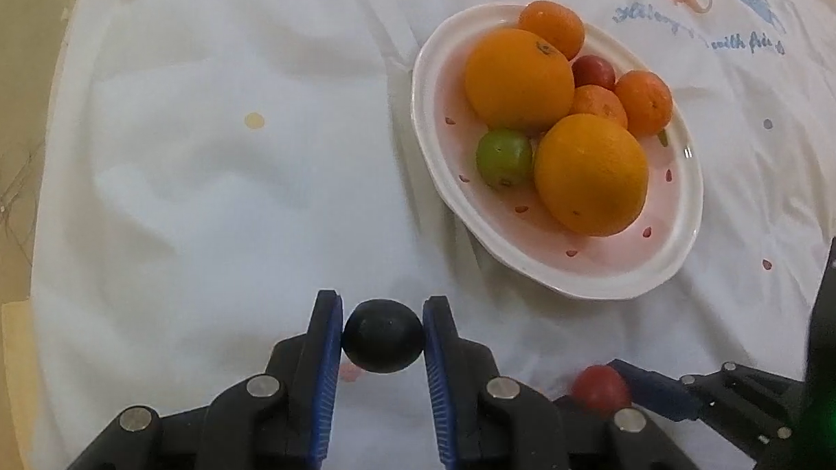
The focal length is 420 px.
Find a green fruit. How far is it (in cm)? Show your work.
Pixel: (504, 158)
Opposite edges: (503, 129), (503, 187)
Apparent size = 187 - 129 = 58 px
True size ≈ 3.0 cm
Depth = focal length · true size / apparent size = 420 · 3.0 / 58 = 21.7 cm
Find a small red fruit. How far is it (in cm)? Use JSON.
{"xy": [595, 72], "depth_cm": 23.7}
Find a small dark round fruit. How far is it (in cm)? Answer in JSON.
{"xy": [382, 334], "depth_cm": 11.1}
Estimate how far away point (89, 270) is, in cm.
18.3
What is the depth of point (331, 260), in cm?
18.8
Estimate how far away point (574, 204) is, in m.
0.187
